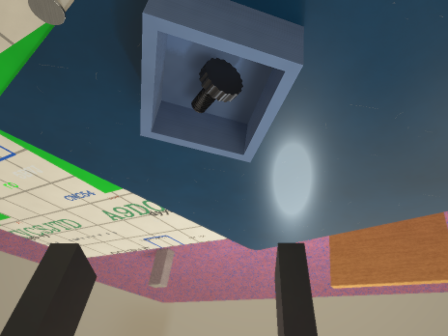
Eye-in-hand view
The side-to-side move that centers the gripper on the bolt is 0.6 centimeters right.
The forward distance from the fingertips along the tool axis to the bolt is 11.7 centimeters.
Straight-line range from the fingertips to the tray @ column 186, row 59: 14.7 centimeters.
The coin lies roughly 18.2 centimeters from the fingertips.
